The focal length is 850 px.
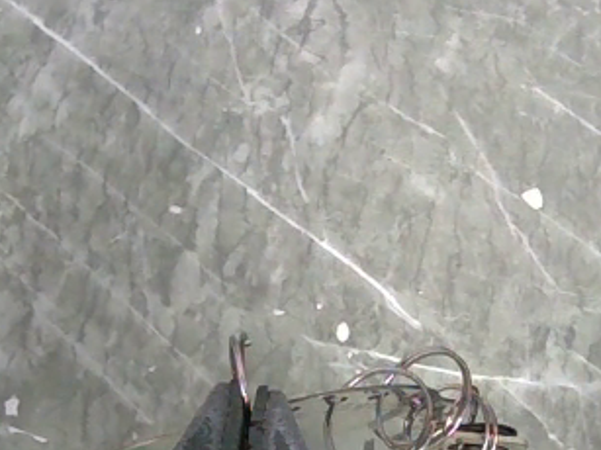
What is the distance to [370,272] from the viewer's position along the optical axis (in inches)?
14.49

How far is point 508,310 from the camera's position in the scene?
1.178 feet

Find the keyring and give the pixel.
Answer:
[237, 357]

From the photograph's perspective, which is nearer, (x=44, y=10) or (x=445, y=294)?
(x=445, y=294)

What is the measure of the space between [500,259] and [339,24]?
0.471 feet

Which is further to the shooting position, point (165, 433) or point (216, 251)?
point (216, 251)

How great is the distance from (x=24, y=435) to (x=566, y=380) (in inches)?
8.86

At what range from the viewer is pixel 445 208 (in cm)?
38.1

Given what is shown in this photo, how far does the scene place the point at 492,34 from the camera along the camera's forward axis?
16.59 inches

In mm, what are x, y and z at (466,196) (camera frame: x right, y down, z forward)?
(75, -12, 383)

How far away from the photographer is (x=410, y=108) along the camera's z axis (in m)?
0.404

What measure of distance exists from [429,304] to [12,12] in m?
0.257

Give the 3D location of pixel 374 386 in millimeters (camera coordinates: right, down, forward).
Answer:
(31, 67, 344)

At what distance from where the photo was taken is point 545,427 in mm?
337

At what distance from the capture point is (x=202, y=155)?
396mm

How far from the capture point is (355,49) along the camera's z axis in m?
0.420

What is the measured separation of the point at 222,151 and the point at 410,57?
102 mm

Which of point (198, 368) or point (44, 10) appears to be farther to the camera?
point (44, 10)
